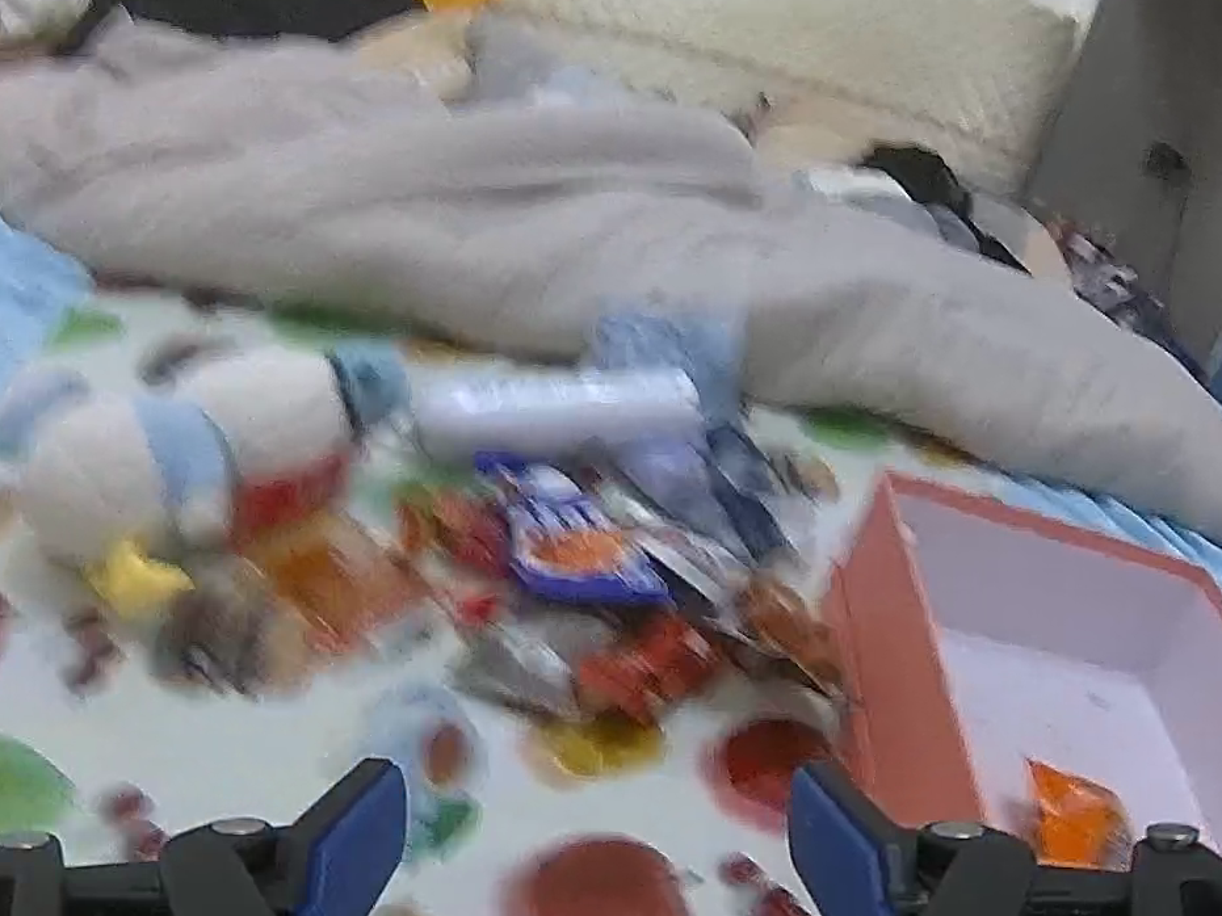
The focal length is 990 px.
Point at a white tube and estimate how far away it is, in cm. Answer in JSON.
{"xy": [575, 412], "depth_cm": 73.2}
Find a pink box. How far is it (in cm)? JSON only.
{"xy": [998, 637], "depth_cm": 73.7}
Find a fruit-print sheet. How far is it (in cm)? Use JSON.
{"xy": [589, 886], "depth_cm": 47.5}
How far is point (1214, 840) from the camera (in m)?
0.598
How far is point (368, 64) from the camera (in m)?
1.142
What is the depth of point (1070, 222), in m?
2.068
